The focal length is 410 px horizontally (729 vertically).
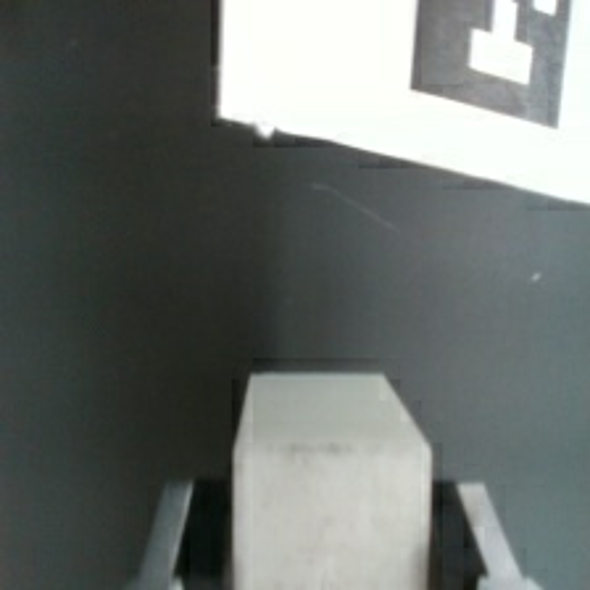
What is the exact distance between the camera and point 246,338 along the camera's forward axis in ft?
0.388

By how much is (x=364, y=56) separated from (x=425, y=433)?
0.066 metres

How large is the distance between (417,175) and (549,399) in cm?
6.1

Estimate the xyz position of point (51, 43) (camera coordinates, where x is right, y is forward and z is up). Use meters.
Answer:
(-0.062, 0.105, 0.035)

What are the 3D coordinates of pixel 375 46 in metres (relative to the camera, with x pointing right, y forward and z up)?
(0.021, 0.115, 0.038)

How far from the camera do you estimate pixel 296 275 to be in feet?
0.388

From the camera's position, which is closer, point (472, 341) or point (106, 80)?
point (106, 80)

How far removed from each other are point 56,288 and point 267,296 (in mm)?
56

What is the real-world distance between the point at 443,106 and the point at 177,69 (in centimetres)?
7.4

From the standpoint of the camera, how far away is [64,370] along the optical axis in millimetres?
113

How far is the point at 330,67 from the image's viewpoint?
0.114m

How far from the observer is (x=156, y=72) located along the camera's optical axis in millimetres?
108

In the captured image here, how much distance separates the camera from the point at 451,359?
12.7 centimetres

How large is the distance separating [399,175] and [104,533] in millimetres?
102

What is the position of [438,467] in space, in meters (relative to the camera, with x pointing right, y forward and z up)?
(0.043, 0.130, -0.031)

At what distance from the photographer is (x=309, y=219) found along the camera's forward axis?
11.7cm

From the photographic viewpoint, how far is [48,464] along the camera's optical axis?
115 mm

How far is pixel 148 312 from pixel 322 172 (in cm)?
5.3

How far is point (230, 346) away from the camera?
0.118 m
